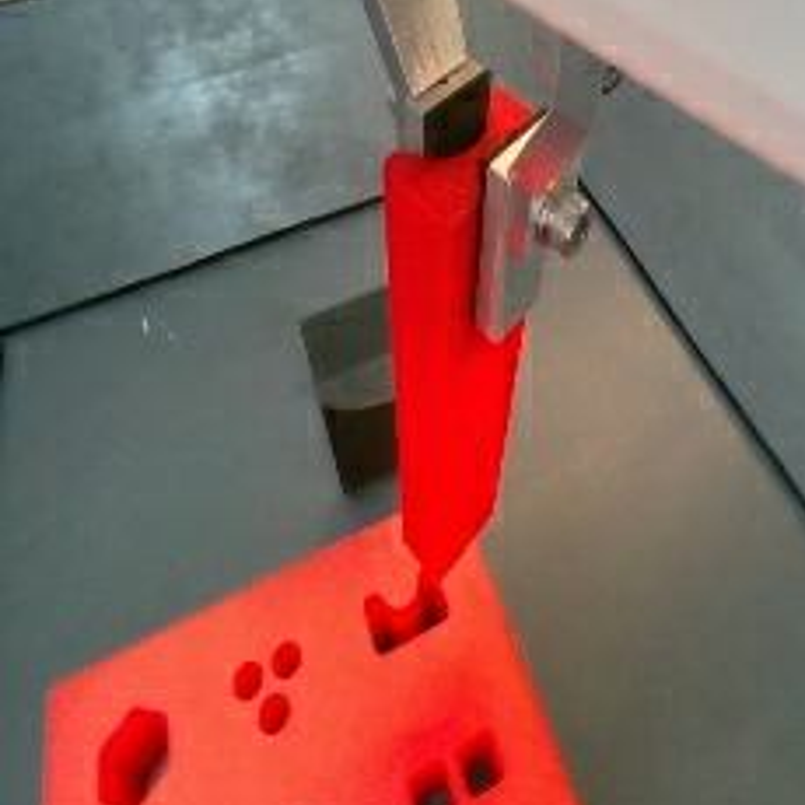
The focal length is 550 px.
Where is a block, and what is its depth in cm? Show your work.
Location: (285, 705)
Edge pixels: (78, 673), (523, 673)
Size in pixels = 523 - 78 = 445 px
Real size: about 22.9 cm
Distance from the camera = focal length * real size / size in pixels = 550 * 22.9 / 445 = 28.3 cm
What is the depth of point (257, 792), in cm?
25.2
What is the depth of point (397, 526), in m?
0.315
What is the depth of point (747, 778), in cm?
29.0
